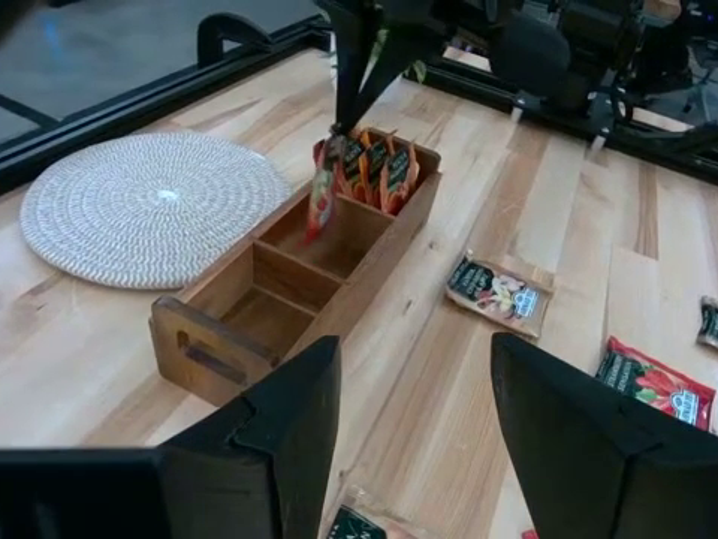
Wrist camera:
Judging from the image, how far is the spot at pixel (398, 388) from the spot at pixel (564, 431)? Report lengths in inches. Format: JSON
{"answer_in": 9.1}

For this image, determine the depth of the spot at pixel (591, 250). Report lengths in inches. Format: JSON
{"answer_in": 17.3}

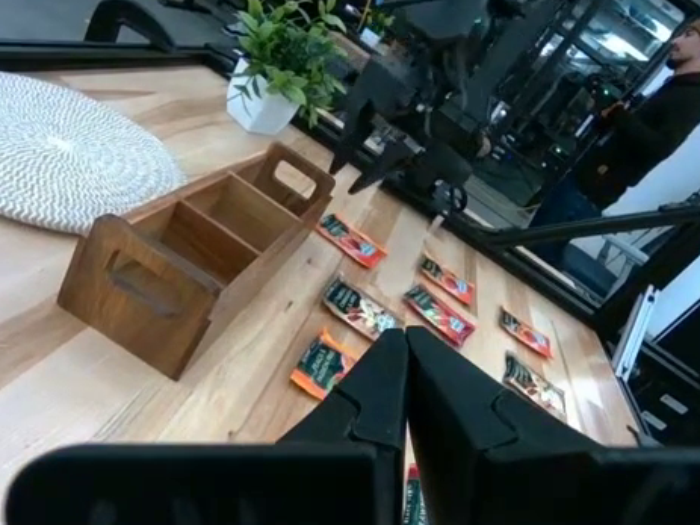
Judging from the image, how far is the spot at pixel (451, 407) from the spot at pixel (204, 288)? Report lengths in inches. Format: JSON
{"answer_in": 7.9}

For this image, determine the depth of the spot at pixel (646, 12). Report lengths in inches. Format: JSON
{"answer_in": 126.2}

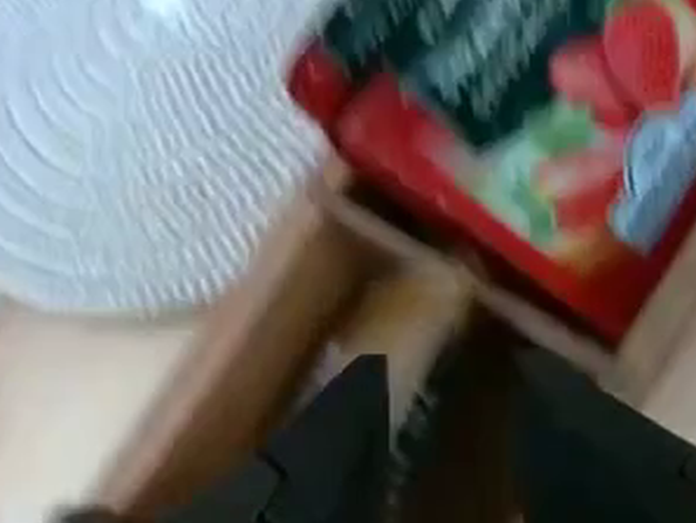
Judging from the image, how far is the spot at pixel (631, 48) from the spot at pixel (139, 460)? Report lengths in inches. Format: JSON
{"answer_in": 4.7}

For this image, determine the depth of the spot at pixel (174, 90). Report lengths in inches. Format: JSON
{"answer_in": 8.9}

